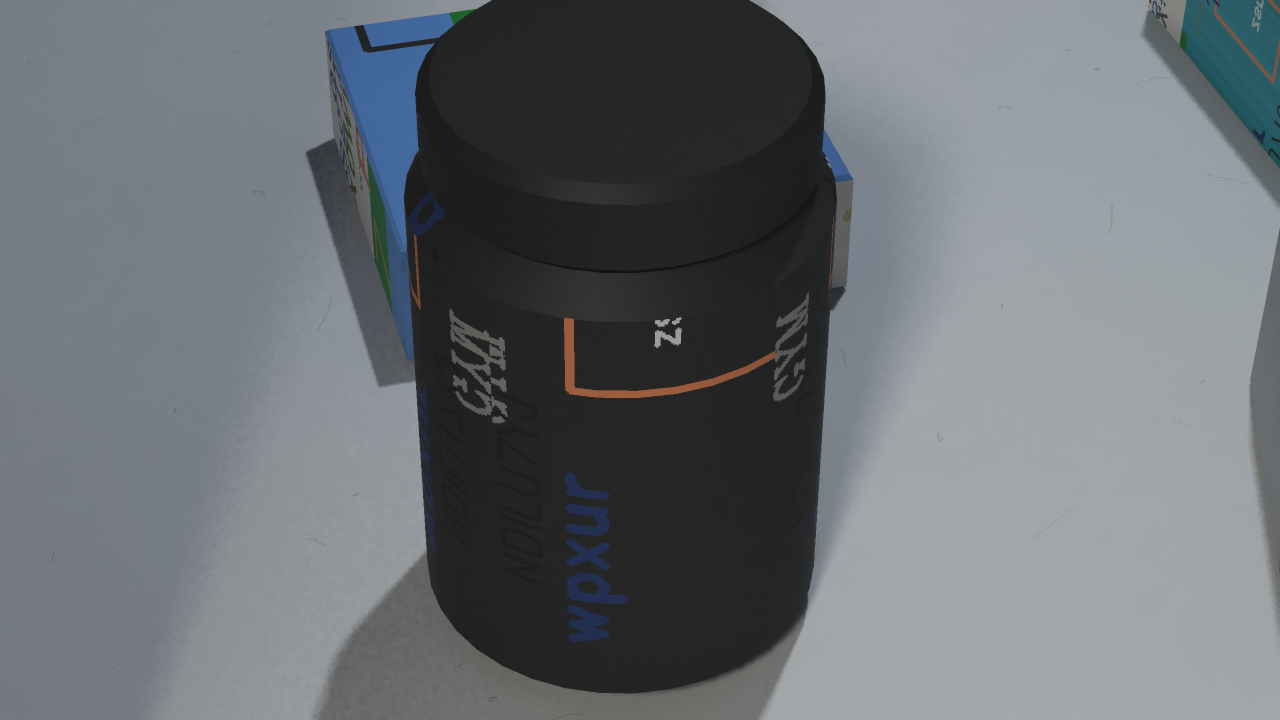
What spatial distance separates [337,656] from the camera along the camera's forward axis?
42.3 centimetres

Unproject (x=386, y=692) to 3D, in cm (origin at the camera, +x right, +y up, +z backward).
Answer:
(-4.0, -5.2, -41.7)

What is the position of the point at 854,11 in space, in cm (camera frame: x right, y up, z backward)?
(4.7, 7.6, -57.4)

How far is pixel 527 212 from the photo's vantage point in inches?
14.06

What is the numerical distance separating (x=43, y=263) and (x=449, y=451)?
14.2 cm

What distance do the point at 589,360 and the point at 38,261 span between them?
0.573ft

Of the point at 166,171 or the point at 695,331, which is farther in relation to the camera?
the point at 166,171

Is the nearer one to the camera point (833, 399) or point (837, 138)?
point (833, 399)

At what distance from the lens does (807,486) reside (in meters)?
0.407

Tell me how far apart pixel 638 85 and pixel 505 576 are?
7.9 cm

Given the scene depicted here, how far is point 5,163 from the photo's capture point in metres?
0.528

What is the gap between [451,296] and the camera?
1.225 ft

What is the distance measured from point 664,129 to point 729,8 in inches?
1.29

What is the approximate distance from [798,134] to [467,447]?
0.069m

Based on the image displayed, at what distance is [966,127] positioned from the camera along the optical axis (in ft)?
1.770

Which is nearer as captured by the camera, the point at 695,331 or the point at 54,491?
the point at 695,331

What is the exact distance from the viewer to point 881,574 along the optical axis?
1.438 feet

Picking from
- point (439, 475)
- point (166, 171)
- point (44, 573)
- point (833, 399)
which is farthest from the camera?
point (166, 171)

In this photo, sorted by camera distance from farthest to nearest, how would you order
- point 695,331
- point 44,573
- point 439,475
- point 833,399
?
point 833,399, point 44,573, point 439,475, point 695,331

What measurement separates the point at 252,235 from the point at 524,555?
5.48 inches

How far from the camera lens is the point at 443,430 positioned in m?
0.393

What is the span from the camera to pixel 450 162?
1.190ft

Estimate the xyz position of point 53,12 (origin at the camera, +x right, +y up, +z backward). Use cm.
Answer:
(-12.7, 7.5, -57.2)
